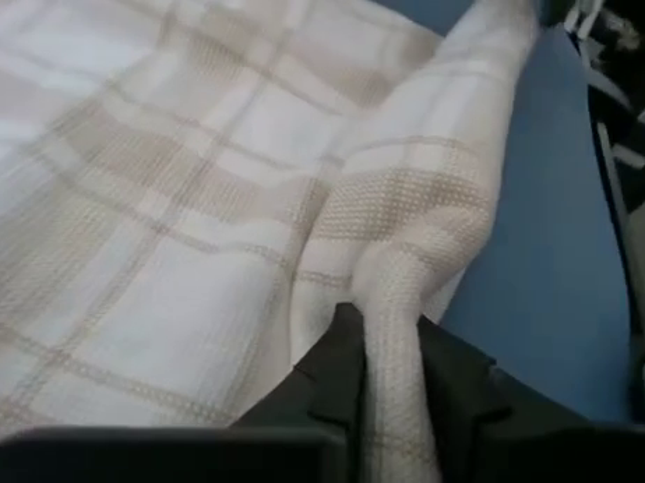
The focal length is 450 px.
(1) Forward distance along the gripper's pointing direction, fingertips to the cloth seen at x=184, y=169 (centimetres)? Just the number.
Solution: 5.7
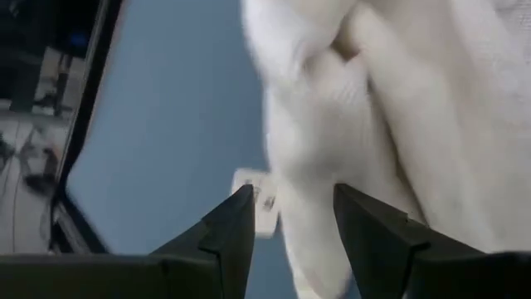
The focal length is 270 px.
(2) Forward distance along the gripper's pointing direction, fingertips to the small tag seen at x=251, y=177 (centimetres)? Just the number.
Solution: 10.2
